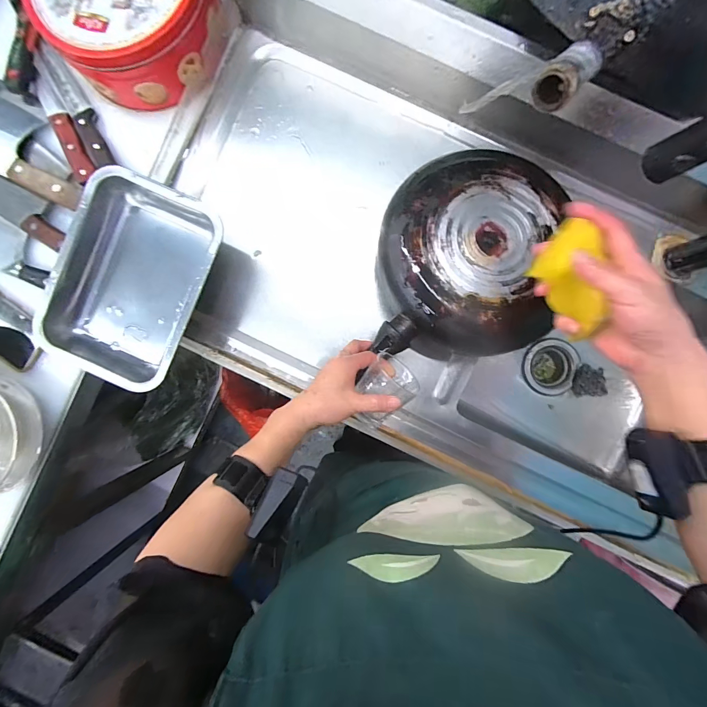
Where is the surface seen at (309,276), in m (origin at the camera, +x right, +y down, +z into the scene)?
(-0.068, -0.118, 0.549)

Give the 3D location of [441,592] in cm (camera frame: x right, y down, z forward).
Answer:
(4.8, 13.1, 19.8)

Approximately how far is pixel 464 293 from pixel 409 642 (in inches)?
14.02

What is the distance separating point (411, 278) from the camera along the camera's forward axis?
1.460 ft

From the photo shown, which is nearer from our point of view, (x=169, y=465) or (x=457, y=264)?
(x=457, y=264)

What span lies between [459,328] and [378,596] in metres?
0.315

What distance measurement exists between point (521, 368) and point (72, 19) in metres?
0.870

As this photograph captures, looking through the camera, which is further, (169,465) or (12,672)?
(169,465)

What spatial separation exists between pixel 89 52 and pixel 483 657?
0.690 m

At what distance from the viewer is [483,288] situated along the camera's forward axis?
1.438 ft

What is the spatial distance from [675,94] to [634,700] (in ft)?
1.761

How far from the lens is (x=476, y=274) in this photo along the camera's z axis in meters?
0.440

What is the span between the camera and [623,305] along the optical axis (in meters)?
0.310

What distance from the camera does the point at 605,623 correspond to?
18.5 centimetres

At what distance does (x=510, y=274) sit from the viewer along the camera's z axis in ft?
1.453

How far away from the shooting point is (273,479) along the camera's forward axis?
0.363m

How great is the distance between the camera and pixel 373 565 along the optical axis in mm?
218

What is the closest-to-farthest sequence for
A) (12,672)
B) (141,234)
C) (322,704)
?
1. (322,704)
2. (141,234)
3. (12,672)

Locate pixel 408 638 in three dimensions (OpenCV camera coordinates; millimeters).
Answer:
(27, 141, 179)

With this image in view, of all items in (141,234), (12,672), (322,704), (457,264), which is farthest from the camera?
(12,672)

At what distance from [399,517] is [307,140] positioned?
1.711 feet

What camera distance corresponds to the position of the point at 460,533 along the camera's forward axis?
0.246 meters
